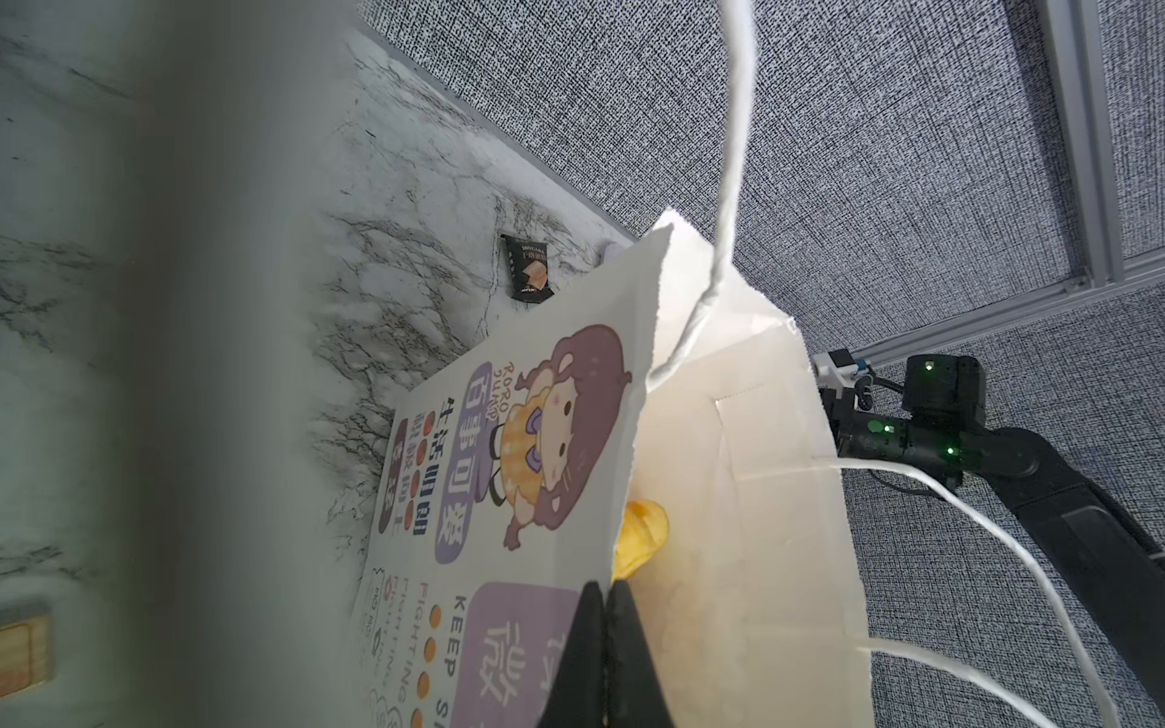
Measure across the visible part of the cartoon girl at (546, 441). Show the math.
Physical size ≈ 6.4 cm
Edges: (506, 530), (601, 325)
Size in the image = sqrt((601 - 506)^2 + (530 - 325)^2) = 226 px
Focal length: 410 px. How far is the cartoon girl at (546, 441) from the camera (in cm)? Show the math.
Distance from the camera = focal length * physical size / size in the image = 410 * 6.4 / 226 = 11.6 cm
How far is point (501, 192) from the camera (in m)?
0.471
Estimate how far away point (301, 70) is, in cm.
35.4
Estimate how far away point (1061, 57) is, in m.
0.385
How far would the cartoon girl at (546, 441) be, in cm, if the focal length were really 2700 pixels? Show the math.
Distance from the camera = focal length * physical size / size in the image = 2700 * 6.4 / 226 = 76.5 cm
